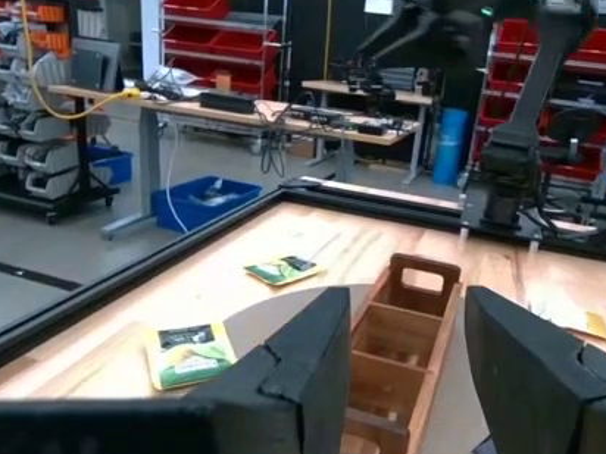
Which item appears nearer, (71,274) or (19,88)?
(71,274)

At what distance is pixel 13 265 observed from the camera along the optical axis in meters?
2.401

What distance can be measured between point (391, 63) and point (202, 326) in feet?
1.073

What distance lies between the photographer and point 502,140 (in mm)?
676

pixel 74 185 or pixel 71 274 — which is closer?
pixel 71 274

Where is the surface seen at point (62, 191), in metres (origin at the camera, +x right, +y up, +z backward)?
(-1.364, 0.203, -2.936)

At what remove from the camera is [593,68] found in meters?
3.271

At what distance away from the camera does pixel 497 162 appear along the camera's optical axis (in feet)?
2.212

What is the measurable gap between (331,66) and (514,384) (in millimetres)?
4499

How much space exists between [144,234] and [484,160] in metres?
2.477

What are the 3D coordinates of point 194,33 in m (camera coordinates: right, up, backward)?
(-1.057, 1.943, -4.935)

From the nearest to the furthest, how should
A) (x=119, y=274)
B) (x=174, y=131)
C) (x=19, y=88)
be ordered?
1. (x=119, y=274)
2. (x=19, y=88)
3. (x=174, y=131)

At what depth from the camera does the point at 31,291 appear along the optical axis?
7.166 ft

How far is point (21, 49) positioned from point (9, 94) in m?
0.253

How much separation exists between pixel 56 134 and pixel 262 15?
273.0 centimetres

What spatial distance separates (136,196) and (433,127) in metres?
2.428

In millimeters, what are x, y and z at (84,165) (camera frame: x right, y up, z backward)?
(-1281, 368, -3022)

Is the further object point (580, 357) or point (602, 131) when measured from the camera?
point (602, 131)

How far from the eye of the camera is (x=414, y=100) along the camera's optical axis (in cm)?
360.8

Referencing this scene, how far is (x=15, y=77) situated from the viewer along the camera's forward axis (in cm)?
267.3

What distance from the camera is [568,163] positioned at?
11.520 ft

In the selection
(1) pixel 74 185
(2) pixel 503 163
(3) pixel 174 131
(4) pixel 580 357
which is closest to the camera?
(4) pixel 580 357

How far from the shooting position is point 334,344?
3.16 inches
